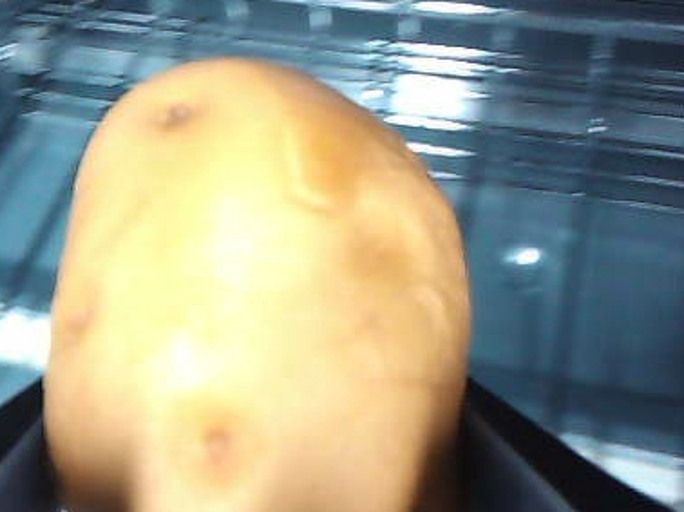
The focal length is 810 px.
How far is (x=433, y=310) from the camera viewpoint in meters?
0.100

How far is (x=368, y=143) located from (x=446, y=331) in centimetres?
2.5

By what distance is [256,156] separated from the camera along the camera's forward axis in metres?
0.092

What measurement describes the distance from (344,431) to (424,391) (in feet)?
0.041

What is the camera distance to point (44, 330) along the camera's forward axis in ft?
0.688

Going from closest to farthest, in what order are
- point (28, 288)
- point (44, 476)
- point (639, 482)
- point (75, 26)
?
point (44, 476)
point (639, 482)
point (28, 288)
point (75, 26)

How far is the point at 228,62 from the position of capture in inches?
4.16

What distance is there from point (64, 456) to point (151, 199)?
3.3 centimetres

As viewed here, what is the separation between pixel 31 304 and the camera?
0.220 m

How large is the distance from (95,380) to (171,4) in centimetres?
23.0

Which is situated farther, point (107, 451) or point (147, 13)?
point (147, 13)

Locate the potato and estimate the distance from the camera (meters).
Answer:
(263, 344), 0.086 meters

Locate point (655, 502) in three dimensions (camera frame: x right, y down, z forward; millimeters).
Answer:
(35, 27, 96)

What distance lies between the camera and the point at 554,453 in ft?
0.347

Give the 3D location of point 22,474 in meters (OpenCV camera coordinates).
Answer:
(-0.040, 0.027, 0.099)

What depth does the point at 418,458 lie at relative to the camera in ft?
0.319

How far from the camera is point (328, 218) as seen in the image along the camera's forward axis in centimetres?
9.2

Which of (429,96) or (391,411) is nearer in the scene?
(391,411)
